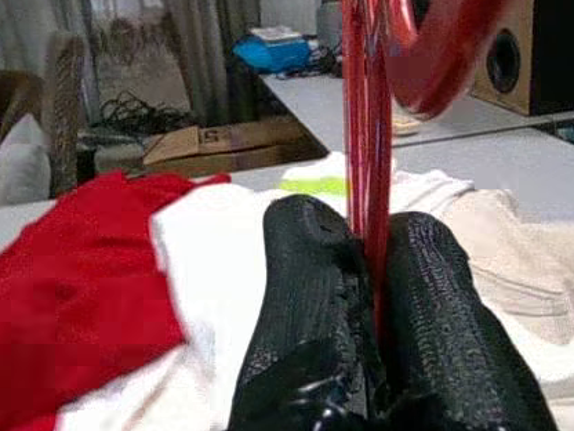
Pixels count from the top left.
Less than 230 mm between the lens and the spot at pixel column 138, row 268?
Nope
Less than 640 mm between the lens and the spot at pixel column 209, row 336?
Yep
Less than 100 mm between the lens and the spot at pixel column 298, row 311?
Yep
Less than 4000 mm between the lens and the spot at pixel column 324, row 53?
Yep
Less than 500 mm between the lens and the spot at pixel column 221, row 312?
Yep
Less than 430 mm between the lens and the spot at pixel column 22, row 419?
Yep
